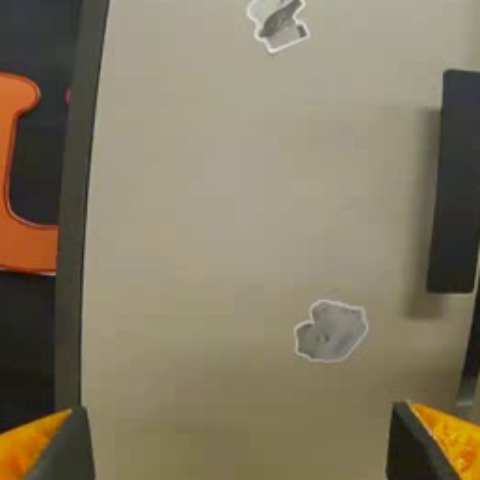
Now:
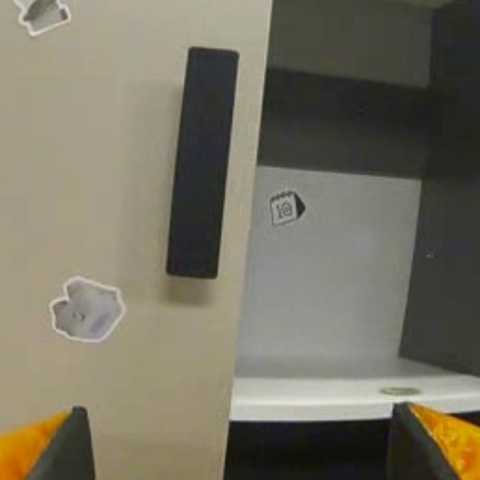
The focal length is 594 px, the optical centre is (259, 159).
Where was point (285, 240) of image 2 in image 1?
hidden
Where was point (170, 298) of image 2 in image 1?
[411, 314]
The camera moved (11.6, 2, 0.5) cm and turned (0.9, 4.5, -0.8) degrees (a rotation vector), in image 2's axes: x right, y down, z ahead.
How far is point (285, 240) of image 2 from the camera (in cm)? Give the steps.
Match in image 1: hidden, so can't triangulate
Depth by eye ~ 67.9 cm
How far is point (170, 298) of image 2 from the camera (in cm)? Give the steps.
Match in image 1: (411, 314)
Lens distortion: too large to triangulate
Depth by eye ~ 34.1 cm
